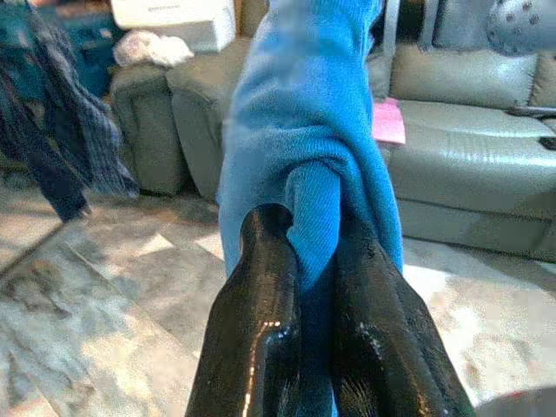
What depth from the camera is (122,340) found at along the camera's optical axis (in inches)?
38.52

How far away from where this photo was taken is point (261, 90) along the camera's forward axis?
10.6cm

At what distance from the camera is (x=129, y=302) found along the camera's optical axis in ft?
3.516

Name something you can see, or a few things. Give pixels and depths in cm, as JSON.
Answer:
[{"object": "sofa", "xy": [470, 165], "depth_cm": 106.1}]

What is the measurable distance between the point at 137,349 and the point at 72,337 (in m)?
0.196

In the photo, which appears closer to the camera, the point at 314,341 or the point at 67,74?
the point at 314,341

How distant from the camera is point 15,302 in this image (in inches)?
42.22

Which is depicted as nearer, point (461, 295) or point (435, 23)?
point (435, 23)

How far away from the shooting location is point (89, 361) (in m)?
0.930

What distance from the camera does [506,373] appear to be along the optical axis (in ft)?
3.077

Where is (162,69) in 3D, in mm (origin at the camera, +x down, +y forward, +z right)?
(-446, 1133, -380)

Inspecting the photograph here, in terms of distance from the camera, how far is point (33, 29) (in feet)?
2.567

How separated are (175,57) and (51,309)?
864mm

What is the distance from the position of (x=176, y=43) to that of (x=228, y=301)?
127.3 cm

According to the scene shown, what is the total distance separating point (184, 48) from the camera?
1.166 meters

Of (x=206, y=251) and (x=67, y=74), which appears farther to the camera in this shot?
(x=206, y=251)

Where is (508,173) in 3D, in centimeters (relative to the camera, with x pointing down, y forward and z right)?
(-10.3, 105.1, 68.1)

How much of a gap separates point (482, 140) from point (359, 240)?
1.290 m
